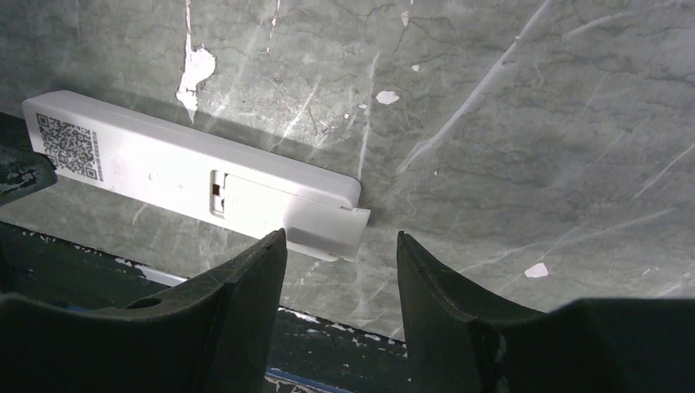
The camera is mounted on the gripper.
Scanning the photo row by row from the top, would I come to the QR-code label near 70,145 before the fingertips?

yes

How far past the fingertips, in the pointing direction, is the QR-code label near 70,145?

about 3.4 cm

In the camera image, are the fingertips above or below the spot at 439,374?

above

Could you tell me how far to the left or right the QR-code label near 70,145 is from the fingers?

11.9 cm left

